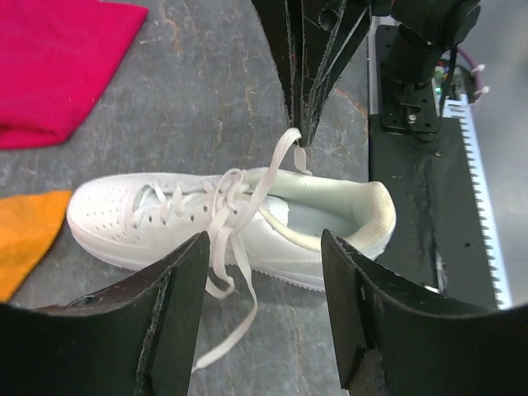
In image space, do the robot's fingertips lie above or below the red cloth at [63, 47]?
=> Below.
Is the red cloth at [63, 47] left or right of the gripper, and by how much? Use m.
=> 0.273 m left.
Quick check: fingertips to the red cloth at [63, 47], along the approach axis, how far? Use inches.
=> 13.8 in.
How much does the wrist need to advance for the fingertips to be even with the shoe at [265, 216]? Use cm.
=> 4.9 cm.
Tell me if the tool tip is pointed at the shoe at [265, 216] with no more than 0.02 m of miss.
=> No.
